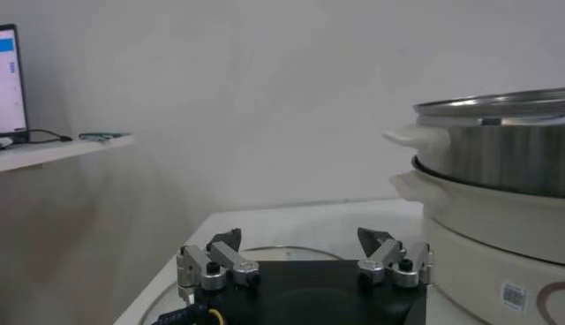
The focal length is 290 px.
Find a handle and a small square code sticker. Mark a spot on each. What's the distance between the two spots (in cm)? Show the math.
Handle: pixel (428, 139), depth ≈ 28.4 cm
Small square code sticker: pixel (515, 296), depth ≈ 24.4 cm
Gap in the image plane ≈ 14.7 cm
Depth gap = 28.4 − 24.4 = 4.0 cm
Total distance = √(gap in the image plane² + depth gap²) = √(14.7² + 4.0²) = 15.2 cm
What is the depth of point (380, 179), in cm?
66.7
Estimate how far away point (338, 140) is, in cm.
65.6
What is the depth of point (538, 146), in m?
0.213
